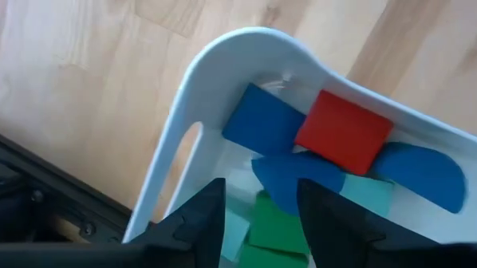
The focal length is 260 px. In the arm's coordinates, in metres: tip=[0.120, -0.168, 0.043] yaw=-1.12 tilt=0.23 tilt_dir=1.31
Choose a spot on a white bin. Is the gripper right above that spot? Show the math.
White bin: at (251, 53)
Going straight down, the gripper lands at: (263, 170)
Offset right in the picture ~ -0.002 m
Offset up in the picture ~ 0.055 m
Picture right, in the arm's axes = (cos(yaw), sin(yaw)) = (cos(-1.12), sin(-1.12)) = (0.436, -0.900)
Picture up, in the arm's axes = (-sin(yaw), cos(yaw)) = (0.900, 0.436)
Move = offset right * picture right + offset up * picture up = -0.002 * (0.436, -0.900) + 0.055 * (0.900, 0.436) = (0.049, 0.026) m
Goal = tip + move = (0.120, -0.168) + (0.049, 0.026) = (0.169, -0.142) m
Length of the move = sqrt(0.049**2 + 0.026**2) = 0.055 m
Lined up (within 0.02 m)? 0.055 >= 0.02, so no
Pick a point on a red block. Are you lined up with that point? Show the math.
Red block: at (343, 132)
Going straight down, the gripper lands at: (263, 170)
Offset right in the picture ~ 0.039 m
Offset up in the picture ~ 0.022 m
Picture right, in the arm's axes = (cos(yaw), sin(yaw)) = (cos(-1.12), sin(-1.12)) = (0.436, -0.900)
Picture up, in the arm's axes = (-sin(yaw), cos(yaw)) = (0.900, 0.436)
Move = offset right * picture right + offset up * picture up = 0.039 * (0.436, -0.900) + 0.022 * (0.900, 0.436) = (0.037, -0.026) m
Goal = tip + move = (0.120, -0.168) + (0.037, -0.026) = (0.157, -0.194) m
Length of the move = sqrt(0.037**2 + (-0.026)**2) = 0.045 m
Lined up (within 0.02 m)? 0.045 >= 0.02, so no
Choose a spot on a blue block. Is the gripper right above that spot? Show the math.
Blue block: at (266, 122)
Going straight down, the gripper lands at: (263, 170)
Offset right in the picture ~ 0.001 m
Offset up in the picture ~ 0.025 m
Picture right, in the arm's axes = (cos(yaw), sin(yaw)) = (cos(-1.12), sin(-1.12)) = (0.436, -0.900)
Picture up, in the arm's axes = (-sin(yaw), cos(yaw)) = (0.900, 0.436)
Move = offset right * picture right + offset up * picture up = 0.001 * (0.436, -0.900) + 0.025 * (0.900, 0.436) = (0.023, 0.010) m
Goal = tip + move = (0.120, -0.168) + (0.023, 0.010) = (0.143, -0.158) m
Length of the move = sqrt(0.023**2 + 0.010**2) = 0.025 m
Lined up (within 0.02 m)? 0.025 >= 0.02, so no
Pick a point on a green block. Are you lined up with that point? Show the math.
Green block: at (269, 267)
Going straight down, the gripper lands at: (263, 170)
Offset right in the picture ~ 0.005 m
Offset up in the picture ~ -0.061 m
Picture right, in the arm's axes = (cos(yaw), sin(yaw)) = (cos(-1.12), sin(-1.12)) = (0.436, -0.900)
Picture up, in the arm's axes = (-sin(yaw), cos(yaw)) = (0.900, 0.436)
Move = offset right * picture right + offset up * picture up = 0.005 * (0.436, -0.900) + (-0.061) * (0.900, 0.436) = (-0.053, -0.031) m
Goal = tip + move = (0.120, -0.168) + (-0.053, -0.031) = (0.067, -0.199) m
Length of the move = sqrt((-0.053)**2 + (-0.031)**2) = 0.061 m
Lined up (within 0.02 m)? 0.061 >= 0.02, so no
